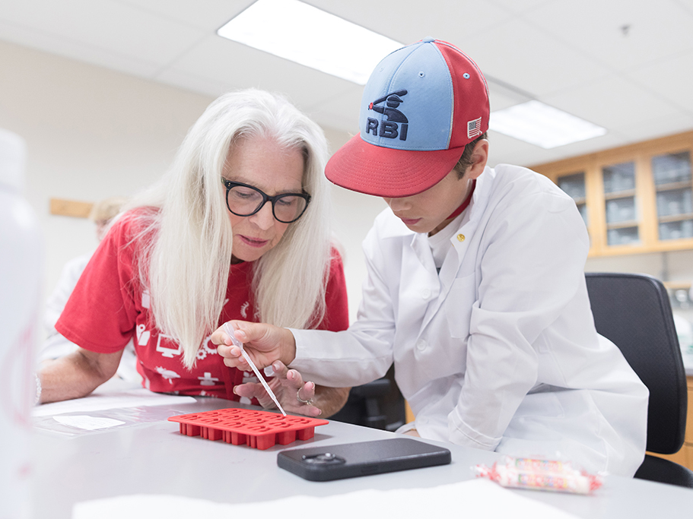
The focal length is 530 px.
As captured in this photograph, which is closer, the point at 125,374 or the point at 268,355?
the point at 268,355

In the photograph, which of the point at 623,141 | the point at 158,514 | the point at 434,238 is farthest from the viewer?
the point at 623,141

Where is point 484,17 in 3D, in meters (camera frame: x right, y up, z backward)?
(0.67, 1.18, -2.56)

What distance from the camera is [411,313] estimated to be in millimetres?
1037

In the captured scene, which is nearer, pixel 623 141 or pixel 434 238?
pixel 434 238

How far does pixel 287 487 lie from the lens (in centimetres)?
48

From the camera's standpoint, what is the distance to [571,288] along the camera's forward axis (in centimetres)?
92

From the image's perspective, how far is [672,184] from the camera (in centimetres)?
431

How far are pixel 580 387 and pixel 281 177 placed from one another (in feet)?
2.21

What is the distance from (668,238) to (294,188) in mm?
4283

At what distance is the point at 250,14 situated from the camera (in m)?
2.53

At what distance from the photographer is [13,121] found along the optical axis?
9.33 ft

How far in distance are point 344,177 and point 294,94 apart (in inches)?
112

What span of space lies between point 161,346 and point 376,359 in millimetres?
437

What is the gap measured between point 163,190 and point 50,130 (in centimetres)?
225

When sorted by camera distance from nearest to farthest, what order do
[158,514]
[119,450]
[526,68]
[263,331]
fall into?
[158,514]
[119,450]
[263,331]
[526,68]

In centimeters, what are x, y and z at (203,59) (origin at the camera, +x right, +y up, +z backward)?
(-82, 115, -301)

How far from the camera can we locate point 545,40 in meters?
2.79

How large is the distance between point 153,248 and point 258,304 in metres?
0.24

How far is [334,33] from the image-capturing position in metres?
2.74

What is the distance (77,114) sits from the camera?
3.05 m

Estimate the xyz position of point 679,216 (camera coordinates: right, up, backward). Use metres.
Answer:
(2.71, 0.35, -4.29)

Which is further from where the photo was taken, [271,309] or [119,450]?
[271,309]
